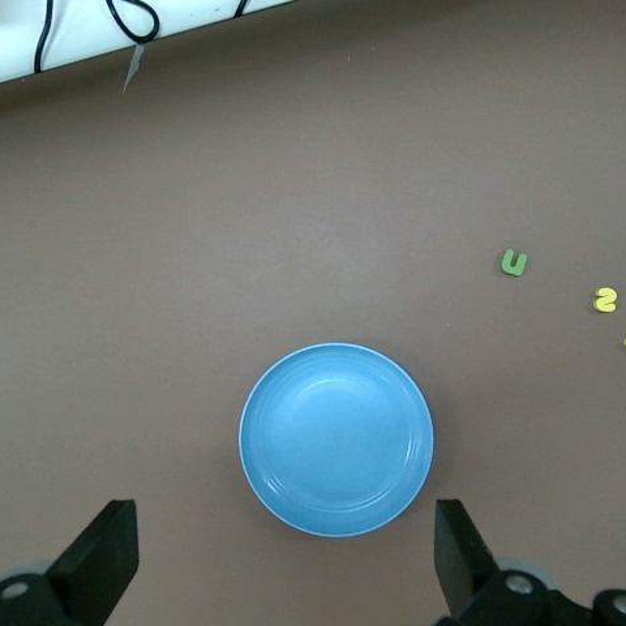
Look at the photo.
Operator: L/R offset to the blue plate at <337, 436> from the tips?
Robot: Right by 2.8 cm
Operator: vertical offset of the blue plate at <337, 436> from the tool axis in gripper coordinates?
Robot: Down by 9.3 cm
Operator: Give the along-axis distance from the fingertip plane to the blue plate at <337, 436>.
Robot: 36.1 cm
